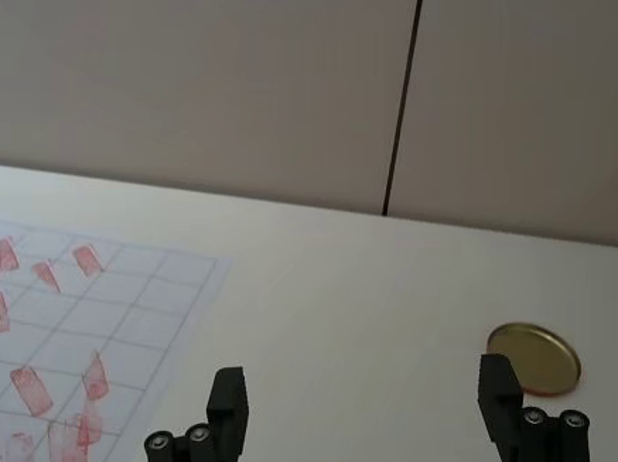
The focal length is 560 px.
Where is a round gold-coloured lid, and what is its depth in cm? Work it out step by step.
Location: (542, 358)
Edge pixels: (507, 325), (567, 390)
Apparent size = √((567 − 507)² + (390 − 325)²) = 88 px
True size ≈ 6.1 cm
Distance = focal length × true size / apparent size = 560 × 6.1 / 88 = 38.8 cm
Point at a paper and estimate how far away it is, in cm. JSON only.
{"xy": [43, 336], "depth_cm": 36.0}
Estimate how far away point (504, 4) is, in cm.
40.7
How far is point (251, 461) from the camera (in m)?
0.312
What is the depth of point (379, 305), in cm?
42.3
